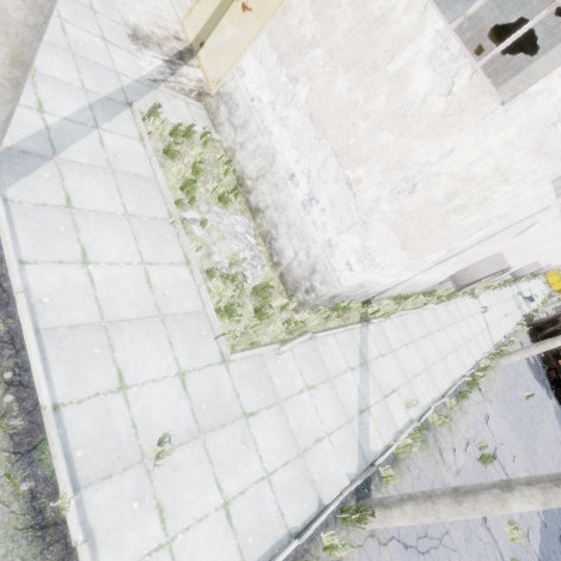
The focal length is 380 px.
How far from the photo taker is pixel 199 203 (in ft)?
27.8

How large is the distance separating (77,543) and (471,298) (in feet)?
79.2

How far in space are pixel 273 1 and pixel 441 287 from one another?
13.9m

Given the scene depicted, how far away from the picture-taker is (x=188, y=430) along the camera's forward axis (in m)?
5.59

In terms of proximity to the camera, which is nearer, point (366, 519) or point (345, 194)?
point (366, 519)

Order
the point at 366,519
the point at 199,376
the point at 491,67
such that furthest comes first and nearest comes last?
1. the point at 491,67
2. the point at 366,519
3. the point at 199,376

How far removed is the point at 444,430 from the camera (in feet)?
39.7

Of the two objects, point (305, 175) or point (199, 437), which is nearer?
point (199, 437)

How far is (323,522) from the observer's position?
6.67 metres

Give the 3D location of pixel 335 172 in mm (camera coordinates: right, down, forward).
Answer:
(1161, -2320, 8439)

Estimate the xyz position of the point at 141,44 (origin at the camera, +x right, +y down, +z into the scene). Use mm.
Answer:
(-3602, -6062, 9819)

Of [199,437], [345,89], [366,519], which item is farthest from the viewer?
[345,89]

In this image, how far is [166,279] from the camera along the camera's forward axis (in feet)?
22.0

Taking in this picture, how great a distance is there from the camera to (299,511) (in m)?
6.40

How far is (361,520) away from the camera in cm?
712

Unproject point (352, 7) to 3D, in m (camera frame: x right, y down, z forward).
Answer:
(1.45, -5.60, 8.14)

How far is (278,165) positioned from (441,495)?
7516 mm

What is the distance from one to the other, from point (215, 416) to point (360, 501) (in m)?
3.71

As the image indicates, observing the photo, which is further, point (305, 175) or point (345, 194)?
point (305, 175)

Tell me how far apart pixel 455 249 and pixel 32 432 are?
947cm

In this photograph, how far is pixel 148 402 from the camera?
17.5ft

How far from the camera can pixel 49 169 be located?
6001 millimetres

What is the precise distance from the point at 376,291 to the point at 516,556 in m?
8.87
